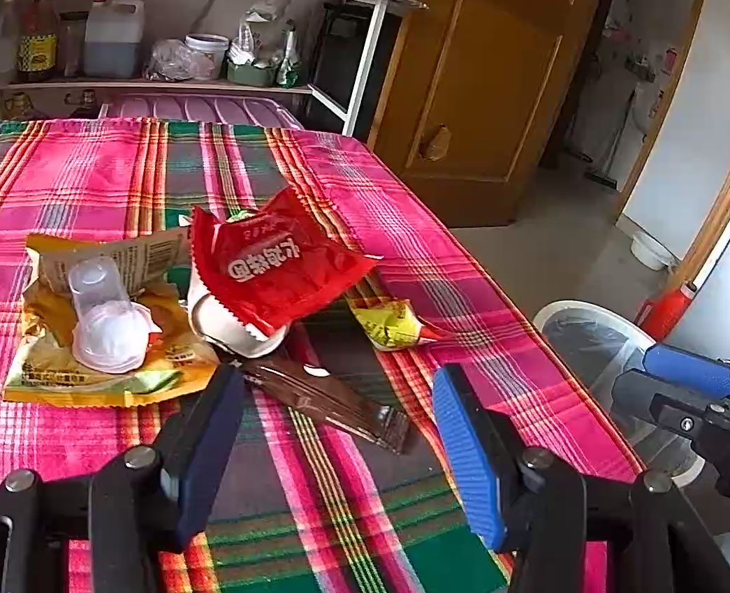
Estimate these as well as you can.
How much distance separates the camera from the brown wrapper at (328, 399)? In inches, please. Number only. 7.9
what is distance of the white cup at (230, 333) to the camera
In inches, please. Number only. 8.0
Measured from the camera, is pixel (496, 330) farther than the white bin at (601, 354)? no
Which has the lower depth value, pixel (548, 187) or the small yellow wrapper at (388, 326)? small yellow wrapper at (388, 326)
Depth of the yellow-orange packet at (54, 336) from the viewer? In inches, please. Number only. 6.6
Taking 54 inches as the threshold, is the wooden door at (489, 12) beyond it from the camera? no
What's the range from the camera to the red packet at (272, 263)? In inches, please. Number only. 8.4
Could you check which is nearer to the camera, pixel (77, 339) or pixel (417, 10)? pixel (77, 339)
